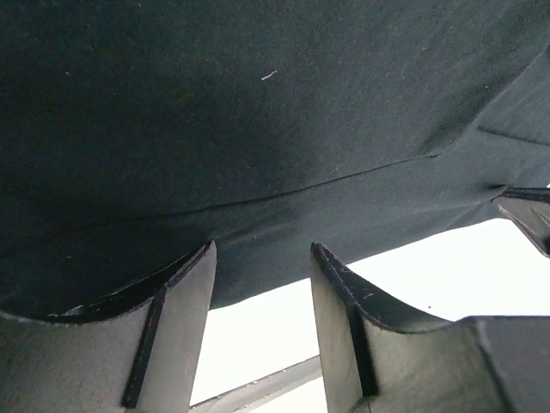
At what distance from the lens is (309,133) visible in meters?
0.119

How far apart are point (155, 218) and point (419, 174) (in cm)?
15.1

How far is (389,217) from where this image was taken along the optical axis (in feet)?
0.714

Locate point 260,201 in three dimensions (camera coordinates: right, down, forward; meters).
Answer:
(-0.005, -0.003, 0.131)

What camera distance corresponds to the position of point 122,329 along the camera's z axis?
6.4 centimetres

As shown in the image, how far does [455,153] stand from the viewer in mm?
209

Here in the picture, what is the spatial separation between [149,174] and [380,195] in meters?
0.127

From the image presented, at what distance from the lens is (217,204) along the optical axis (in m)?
0.119

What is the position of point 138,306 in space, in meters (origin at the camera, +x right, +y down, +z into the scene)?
(-0.030, 0.022, 0.074)

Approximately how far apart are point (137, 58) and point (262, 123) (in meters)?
0.042

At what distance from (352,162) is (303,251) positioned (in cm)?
6.5

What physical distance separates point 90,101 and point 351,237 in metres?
0.172

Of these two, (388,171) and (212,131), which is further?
(388,171)

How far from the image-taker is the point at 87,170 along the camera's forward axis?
0.277 feet

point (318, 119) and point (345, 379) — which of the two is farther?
point (318, 119)

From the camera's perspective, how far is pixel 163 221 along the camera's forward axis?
114 mm

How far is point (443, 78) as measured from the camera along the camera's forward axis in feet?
0.448

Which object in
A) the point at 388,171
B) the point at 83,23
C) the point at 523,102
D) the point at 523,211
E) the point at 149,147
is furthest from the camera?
the point at 523,211

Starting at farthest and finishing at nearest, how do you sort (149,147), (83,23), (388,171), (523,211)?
1. (523,211)
2. (388,171)
3. (149,147)
4. (83,23)

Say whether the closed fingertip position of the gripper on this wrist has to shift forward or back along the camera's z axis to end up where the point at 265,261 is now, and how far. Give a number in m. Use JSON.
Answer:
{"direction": "forward", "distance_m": 0.025}

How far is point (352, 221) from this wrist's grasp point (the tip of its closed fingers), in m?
0.066

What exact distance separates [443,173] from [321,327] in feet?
0.507

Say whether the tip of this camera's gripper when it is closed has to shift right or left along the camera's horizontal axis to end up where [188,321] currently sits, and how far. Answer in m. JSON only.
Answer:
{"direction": "left", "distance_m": 0.022}

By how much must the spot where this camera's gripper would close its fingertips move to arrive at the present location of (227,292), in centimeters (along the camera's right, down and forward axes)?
(-1.8, 2.6, 2.6)

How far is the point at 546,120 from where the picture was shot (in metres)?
0.280

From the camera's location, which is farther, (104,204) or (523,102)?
(523,102)

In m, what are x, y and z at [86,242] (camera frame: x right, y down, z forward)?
(-0.056, 0.010, 0.100)
